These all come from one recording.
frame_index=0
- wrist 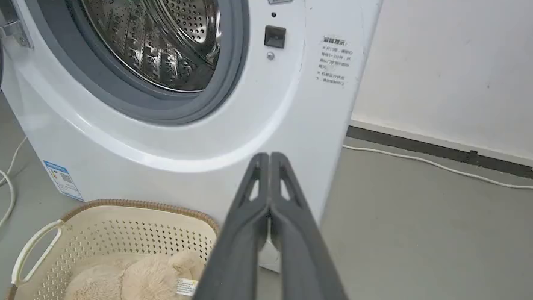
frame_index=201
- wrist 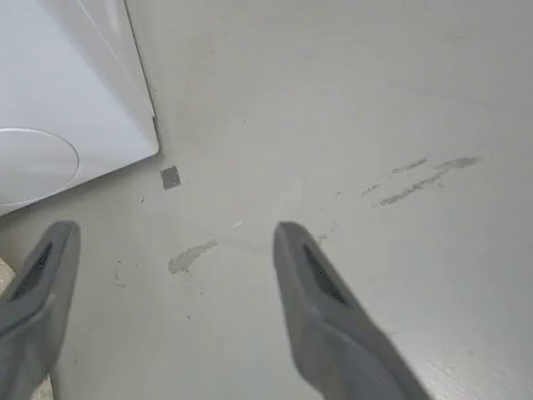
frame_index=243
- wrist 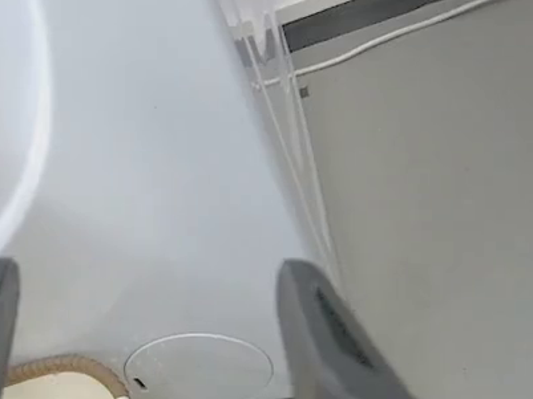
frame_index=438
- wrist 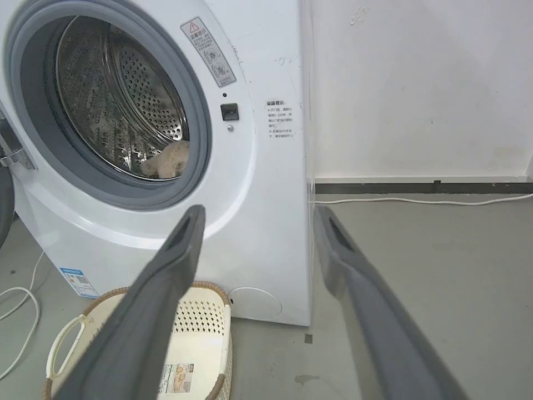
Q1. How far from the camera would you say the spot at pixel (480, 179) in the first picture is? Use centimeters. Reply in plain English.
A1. The spot at pixel (480, 179) in the first picture is at a depth of 84.6 cm.

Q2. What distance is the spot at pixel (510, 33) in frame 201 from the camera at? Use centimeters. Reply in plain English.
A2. The camera is separated from the spot at pixel (510, 33) in frame 201 by 44.6 cm.

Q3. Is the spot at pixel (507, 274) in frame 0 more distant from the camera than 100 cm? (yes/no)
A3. No.

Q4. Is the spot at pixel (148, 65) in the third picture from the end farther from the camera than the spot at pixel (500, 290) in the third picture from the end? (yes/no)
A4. Yes.

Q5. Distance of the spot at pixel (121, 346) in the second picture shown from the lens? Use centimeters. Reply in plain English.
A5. The picture puts the spot at pixel (121, 346) in the second picture shown at a depth of 38.9 cm.

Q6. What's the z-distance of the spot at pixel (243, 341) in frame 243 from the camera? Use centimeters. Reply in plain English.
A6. The distance between the lens and the spot at pixel (243, 341) in frame 243 is 46.8 cm.

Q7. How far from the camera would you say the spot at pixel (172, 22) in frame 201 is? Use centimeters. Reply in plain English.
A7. The z-distance from the camera to the spot at pixel (172, 22) in frame 201 is 51.9 cm.

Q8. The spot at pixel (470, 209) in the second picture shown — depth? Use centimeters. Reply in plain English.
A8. Seen from the camera, the spot at pixel (470, 209) in the second picture shown lies at a depth of 39.5 cm.

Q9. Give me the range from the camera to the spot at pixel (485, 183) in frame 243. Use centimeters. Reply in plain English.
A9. In camera coordinates, the spot at pixel (485, 183) in frame 243 has a depth of 68.2 cm.

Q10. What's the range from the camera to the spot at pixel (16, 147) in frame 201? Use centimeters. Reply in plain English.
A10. The estimated depth of the spot at pixel (16, 147) in frame 201 from the camera is 34.1 cm.

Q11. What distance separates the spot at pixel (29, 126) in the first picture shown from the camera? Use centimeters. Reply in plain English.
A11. Looking through the camera, the spot at pixel (29, 126) in the first picture shown is about 56.4 cm away.

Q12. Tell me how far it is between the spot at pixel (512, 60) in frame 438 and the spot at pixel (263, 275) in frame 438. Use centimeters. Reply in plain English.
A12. The actual distance between the spot at pixel (512, 60) in frame 438 and the spot at pixel (263, 275) in frame 438 is close to 82.3 cm.

